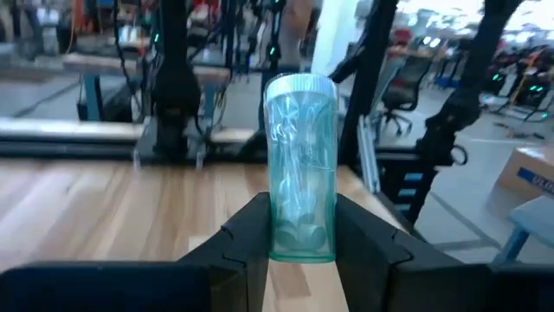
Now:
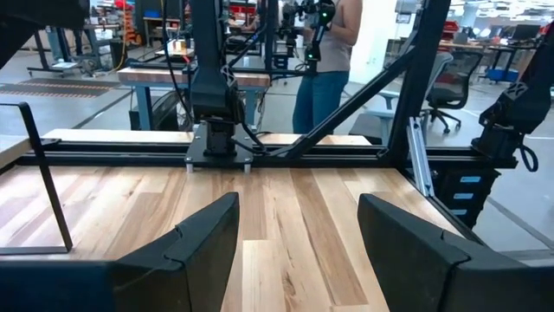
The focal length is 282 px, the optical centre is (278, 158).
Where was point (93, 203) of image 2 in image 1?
[22, 200]
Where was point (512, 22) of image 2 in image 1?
[457, 34]
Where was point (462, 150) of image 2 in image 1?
[407, 149]
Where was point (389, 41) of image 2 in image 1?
[350, 44]
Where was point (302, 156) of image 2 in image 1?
[256, 152]
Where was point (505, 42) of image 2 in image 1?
[451, 52]
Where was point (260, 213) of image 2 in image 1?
[210, 209]
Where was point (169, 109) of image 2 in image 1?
[122, 103]
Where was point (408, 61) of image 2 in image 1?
[358, 63]
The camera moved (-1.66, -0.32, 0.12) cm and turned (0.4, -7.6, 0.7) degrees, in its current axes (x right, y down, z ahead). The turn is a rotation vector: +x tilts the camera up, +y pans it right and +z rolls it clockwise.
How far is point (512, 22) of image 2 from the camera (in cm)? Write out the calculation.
In image 1: (457, 34)
Lens distortion: small
With the camera's turn undone = (457, 34) rotated by (-0.4, 7.6, -0.7) degrees = (512, 21)
Shift in y = 21 − 22 = -1 px, too small to triangulate
Depth by eye ≈ 414.3 cm
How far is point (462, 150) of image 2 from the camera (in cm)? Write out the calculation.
In image 1: (407, 149)
Lens distortion: small
With the camera's turn undone = (407, 149) rotated by (-0.4, 7.6, -0.7) degrees = (455, 148)
Shift in x = 455 − 462 = -7 px, too small to triangulate
Depth by eye ≈ 63.3 cm
